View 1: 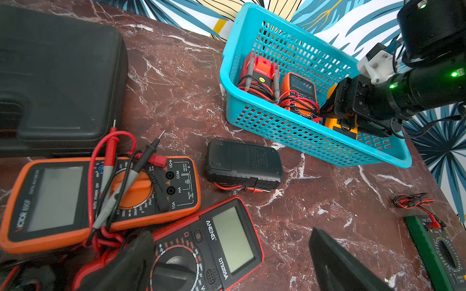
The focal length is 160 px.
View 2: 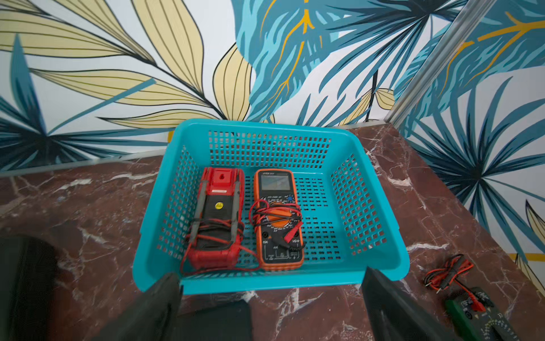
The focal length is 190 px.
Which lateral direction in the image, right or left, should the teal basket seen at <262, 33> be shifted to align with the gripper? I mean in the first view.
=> left
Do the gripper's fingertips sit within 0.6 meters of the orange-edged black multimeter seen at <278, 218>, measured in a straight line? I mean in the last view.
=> Yes.
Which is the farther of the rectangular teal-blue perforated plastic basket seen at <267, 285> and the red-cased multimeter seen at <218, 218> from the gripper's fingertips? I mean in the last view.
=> red-cased multimeter
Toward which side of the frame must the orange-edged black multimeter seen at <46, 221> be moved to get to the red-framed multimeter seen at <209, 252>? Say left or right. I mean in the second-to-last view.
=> right
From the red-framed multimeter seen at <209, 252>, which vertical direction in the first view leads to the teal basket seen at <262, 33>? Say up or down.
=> up
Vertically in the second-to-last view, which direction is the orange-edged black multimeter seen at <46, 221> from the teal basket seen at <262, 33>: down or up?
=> down
